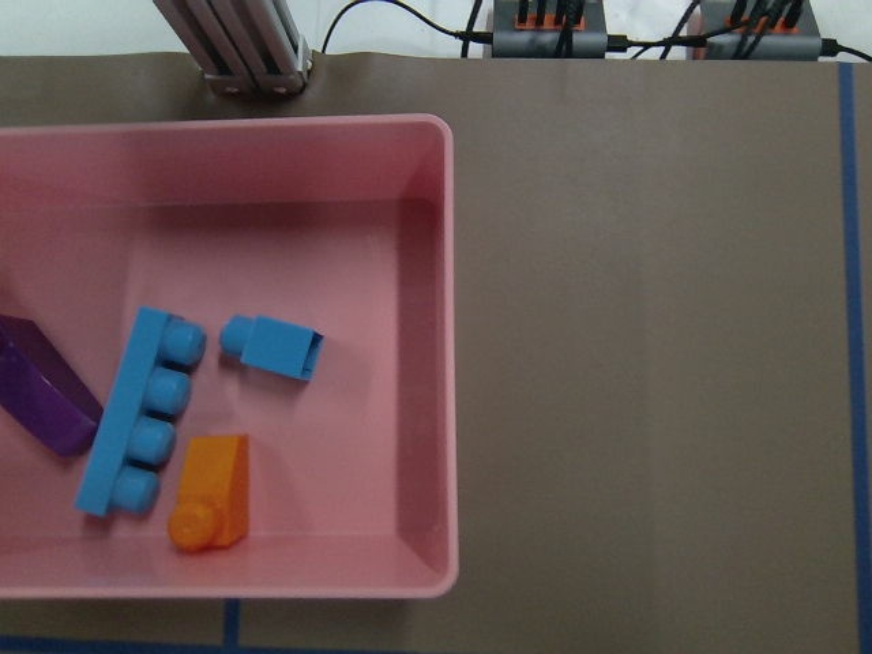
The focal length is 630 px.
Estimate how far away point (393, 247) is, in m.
0.422
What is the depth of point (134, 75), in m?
0.446
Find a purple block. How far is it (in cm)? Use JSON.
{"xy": [44, 394], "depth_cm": 38.5}
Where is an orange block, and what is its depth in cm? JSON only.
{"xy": [210, 517], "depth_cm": 35.6}
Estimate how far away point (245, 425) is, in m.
0.410
